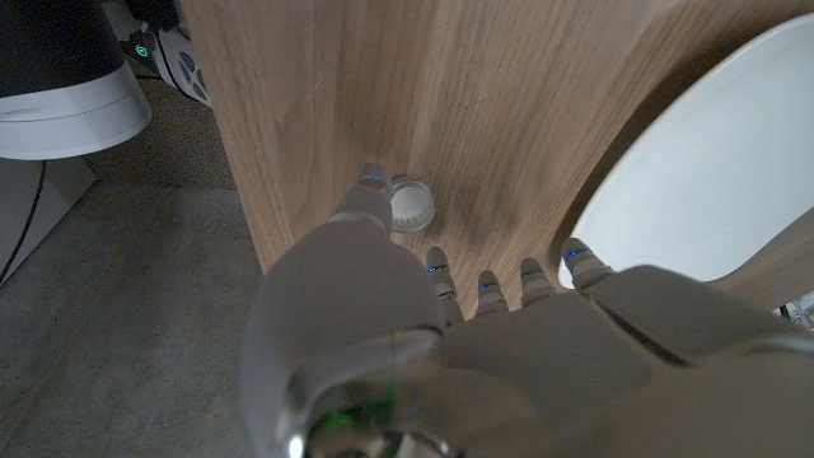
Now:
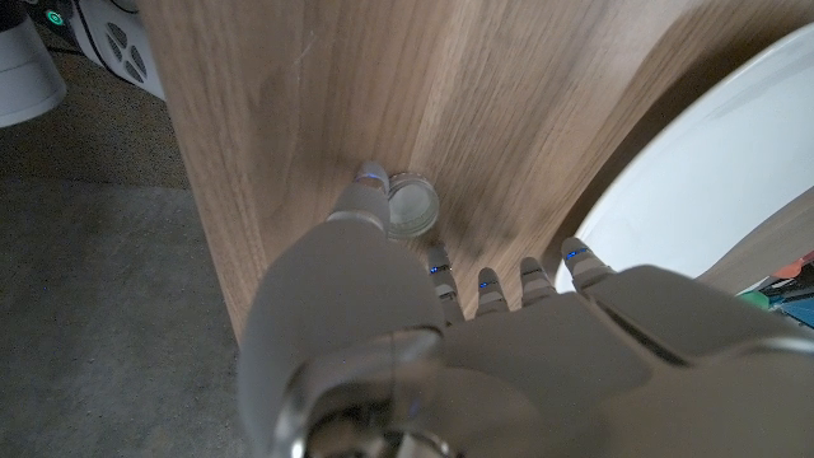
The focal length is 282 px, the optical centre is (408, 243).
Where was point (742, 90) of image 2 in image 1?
[729, 88]
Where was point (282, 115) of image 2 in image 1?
[302, 135]
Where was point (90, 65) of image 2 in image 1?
[167, 87]
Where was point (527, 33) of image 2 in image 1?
[498, 55]
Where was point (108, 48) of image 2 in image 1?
[180, 73]
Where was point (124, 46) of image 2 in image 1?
[192, 70]
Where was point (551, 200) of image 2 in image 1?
[548, 197]
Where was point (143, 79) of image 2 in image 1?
[206, 97]
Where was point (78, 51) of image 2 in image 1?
[158, 77]
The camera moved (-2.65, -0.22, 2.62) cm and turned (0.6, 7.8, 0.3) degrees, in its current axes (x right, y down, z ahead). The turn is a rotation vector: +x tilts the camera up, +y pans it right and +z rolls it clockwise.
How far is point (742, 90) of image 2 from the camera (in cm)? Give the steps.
Match in image 1: (729, 88)
Lens distortion: small, but non-square pixels can throw off triangulation
Depth by eye ≈ 15.2 cm
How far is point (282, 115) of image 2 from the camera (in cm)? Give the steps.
Match in image 1: (302, 135)
Lens distortion: small, but non-square pixels can throw off triangulation
Depth by eye ≈ 12.6 cm
